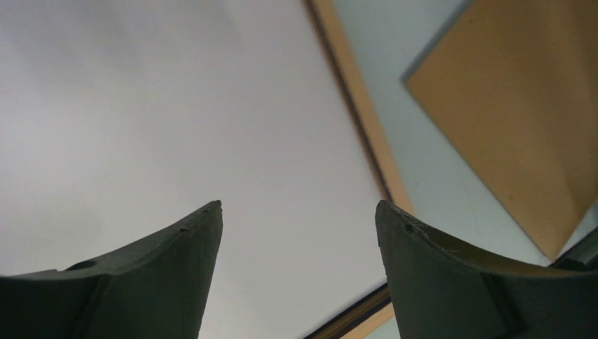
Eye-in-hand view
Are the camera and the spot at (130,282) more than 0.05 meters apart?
Yes
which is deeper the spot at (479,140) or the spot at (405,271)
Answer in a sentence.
Comparing how far the spot at (479,140) and the spot at (405,271) are from the camera, the farther is the spot at (479,140).
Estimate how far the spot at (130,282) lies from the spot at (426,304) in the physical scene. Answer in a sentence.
The segment joining the spot at (426,304) and the spot at (130,282) has a length of 0.081 meters.
